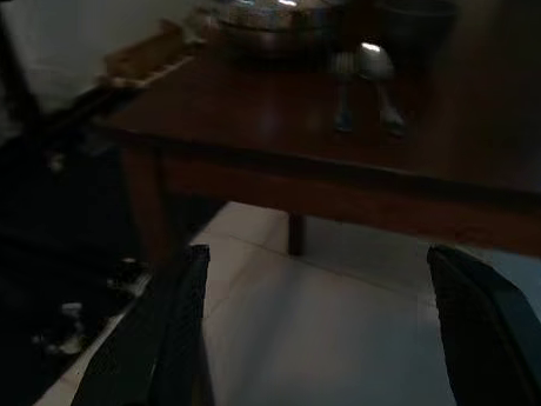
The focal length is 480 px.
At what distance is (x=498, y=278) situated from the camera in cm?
8.8

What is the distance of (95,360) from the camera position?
0.256 feet

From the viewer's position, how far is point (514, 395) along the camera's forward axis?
0.072 m

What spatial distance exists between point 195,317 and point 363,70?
43.9 cm

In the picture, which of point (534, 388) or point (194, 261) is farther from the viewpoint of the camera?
point (194, 261)

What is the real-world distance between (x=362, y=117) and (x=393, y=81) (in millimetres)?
85

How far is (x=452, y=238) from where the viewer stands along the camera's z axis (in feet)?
1.205

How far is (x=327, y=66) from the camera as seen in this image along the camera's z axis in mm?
526

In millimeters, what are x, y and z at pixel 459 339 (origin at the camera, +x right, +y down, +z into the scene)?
(37, 27, 93)

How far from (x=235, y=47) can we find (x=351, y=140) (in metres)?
0.221

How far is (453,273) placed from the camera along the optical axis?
9.6cm

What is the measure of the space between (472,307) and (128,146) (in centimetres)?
39.1

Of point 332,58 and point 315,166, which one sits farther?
point 332,58

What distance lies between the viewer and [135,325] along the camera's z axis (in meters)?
0.079

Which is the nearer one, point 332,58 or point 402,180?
point 402,180

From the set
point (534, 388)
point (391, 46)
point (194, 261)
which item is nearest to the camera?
point (534, 388)

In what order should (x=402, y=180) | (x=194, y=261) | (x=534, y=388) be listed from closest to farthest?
(x=534, y=388)
(x=194, y=261)
(x=402, y=180)

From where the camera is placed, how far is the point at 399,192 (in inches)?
14.25

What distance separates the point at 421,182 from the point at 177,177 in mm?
214

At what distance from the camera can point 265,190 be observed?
0.405 m

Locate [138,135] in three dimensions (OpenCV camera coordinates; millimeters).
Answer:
(-118, -60, 422)

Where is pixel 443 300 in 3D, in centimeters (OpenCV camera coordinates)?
(3.7, 2.1, 10.2)

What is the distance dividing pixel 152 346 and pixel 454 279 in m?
0.060
